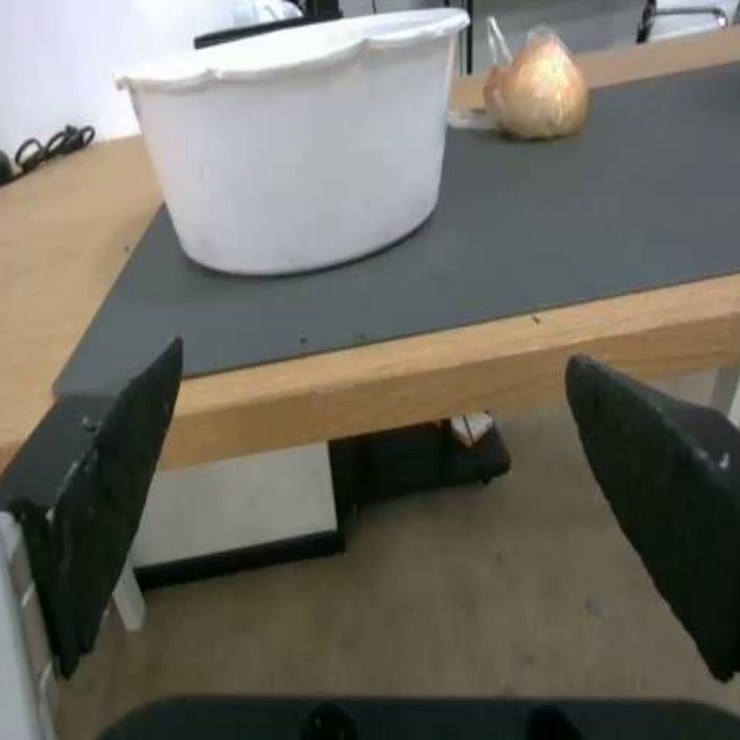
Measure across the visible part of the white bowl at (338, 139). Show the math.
Physical span ≈ 17.4 cm
Edges: (160, 182), (445, 114)
Span in pixels = √((445 − 160)² + (182 − 114)²) = 293 px
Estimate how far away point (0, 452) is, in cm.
22.1
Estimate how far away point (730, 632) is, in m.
0.078
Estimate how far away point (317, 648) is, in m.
1.013
